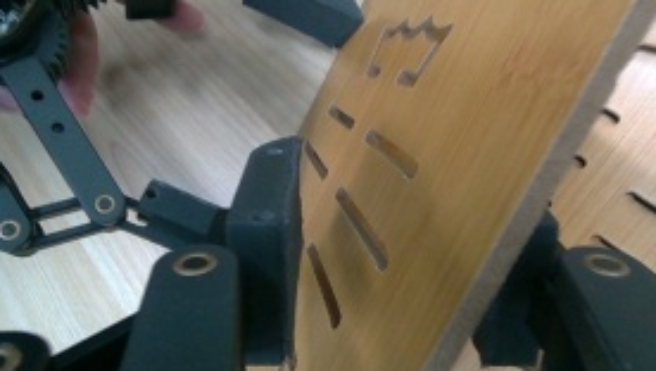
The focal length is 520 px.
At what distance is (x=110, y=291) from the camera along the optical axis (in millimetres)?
244

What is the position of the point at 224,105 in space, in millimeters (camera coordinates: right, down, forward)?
(-44, -34, 218)

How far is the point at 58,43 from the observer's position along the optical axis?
0.468ft

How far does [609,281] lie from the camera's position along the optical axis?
66 millimetres

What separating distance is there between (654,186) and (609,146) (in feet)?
0.05

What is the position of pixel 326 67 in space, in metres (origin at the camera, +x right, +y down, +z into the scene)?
(0.000, -0.045, 0.196)

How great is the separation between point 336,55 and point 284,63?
2.5 centimetres

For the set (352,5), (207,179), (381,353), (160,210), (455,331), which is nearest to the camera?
(455,331)

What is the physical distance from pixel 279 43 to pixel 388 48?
80 millimetres

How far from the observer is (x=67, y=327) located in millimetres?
256

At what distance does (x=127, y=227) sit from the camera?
0.466 ft

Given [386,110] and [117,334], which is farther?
[386,110]

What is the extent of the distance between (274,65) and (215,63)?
0.03 meters

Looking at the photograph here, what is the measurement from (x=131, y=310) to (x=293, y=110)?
119 mm

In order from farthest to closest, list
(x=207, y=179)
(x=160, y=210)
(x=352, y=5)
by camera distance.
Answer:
(x=207, y=179), (x=352, y=5), (x=160, y=210)

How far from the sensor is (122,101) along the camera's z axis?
0.808 feet

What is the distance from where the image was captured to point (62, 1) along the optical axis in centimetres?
14.5

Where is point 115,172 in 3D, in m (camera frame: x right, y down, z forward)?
(-0.101, -0.006, 0.246)

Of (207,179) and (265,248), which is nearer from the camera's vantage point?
(265,248)

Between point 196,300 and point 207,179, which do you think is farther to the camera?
point 207,179

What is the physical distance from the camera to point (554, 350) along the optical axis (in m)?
0.07

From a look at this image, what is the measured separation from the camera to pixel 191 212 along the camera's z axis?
141 mm

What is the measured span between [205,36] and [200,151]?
51 millimetres
